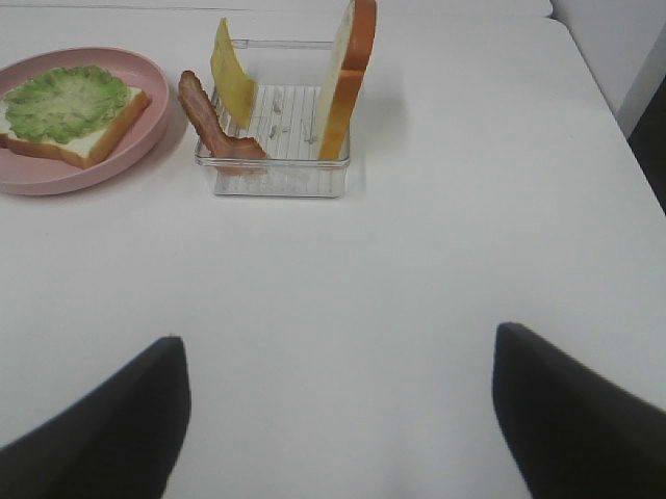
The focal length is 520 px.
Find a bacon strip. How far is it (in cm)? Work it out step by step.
Location: (225, 146)
Edges: (178, 87), (244, 158)
Apparent size = sqrt((244 - 178)**2 + (158 - 87)**2) = 97 px
Actual size ~ 8.0 cm
Distance from the camera = focal length * actual size / apparent size = 520 * 8.0 / 97 = 42.9 cm
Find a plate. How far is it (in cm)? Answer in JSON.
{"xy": [24, 176], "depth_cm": 48.5}
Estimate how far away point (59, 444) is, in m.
0.075
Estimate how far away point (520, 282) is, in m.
0.415
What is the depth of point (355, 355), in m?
0.374
